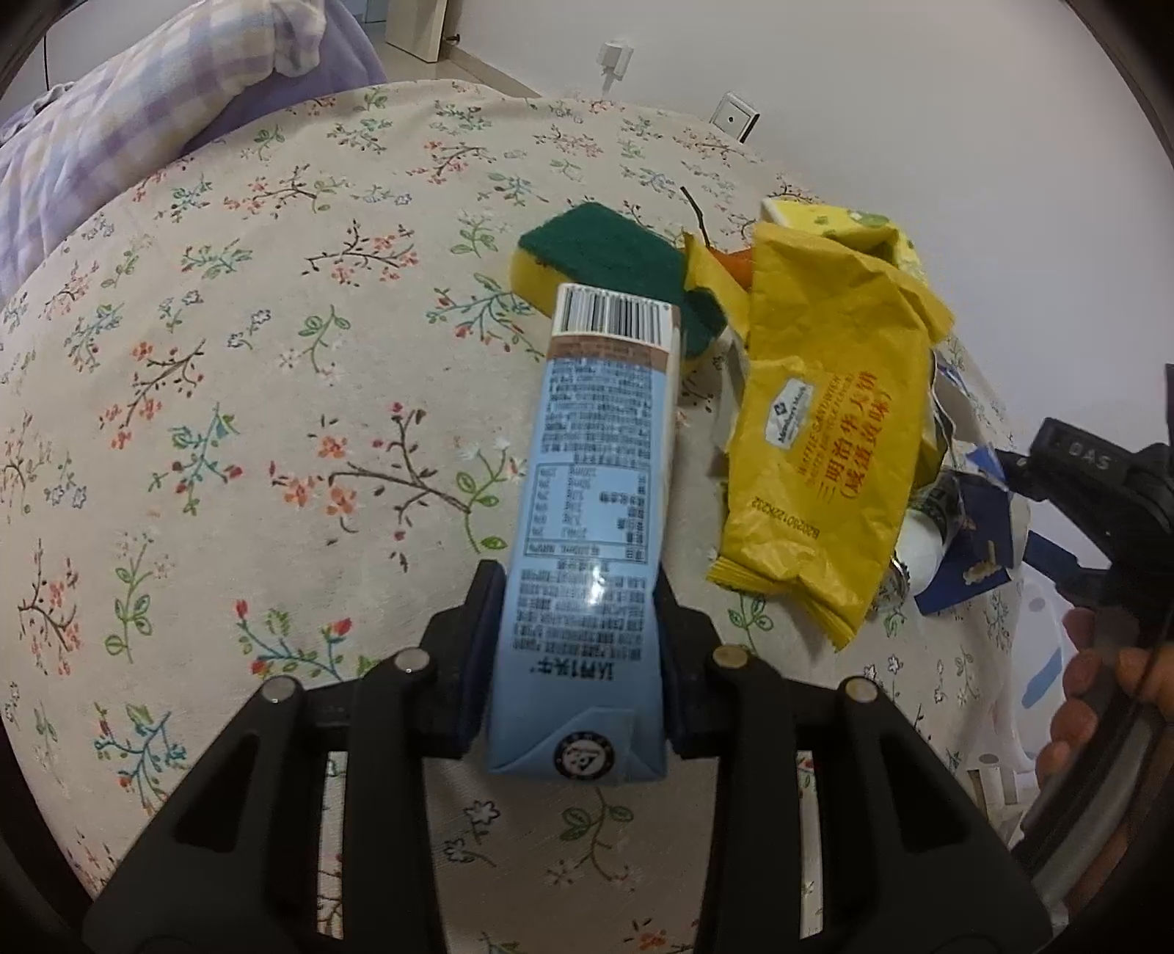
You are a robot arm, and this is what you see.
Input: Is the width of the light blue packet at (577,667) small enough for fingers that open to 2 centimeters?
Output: no
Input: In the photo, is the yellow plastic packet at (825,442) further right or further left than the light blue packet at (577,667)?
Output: right
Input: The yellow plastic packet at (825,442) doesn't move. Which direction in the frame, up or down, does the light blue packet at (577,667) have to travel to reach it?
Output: up
